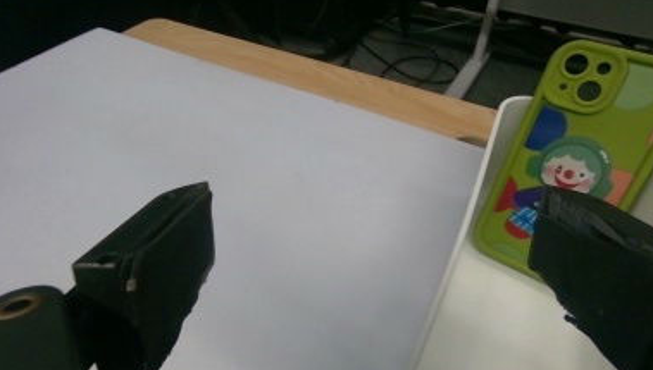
Input: Report the depth value at the point at [378, 233]. Use cm. Round it.
Output: about 29 cm
Input: For the log: distance between the point at [545, 100] and the point at [261, 97] in cm? Round it.
Output: about 29 cm
Input: Quick one: depth of the point at [646, 124] in cm? Round it.
Output: about 21 cm
Input: Kindly provide the distance between the point at [254, 260] and the point at [81, 126]. Use cm. Round it.
Output: about 26 cm
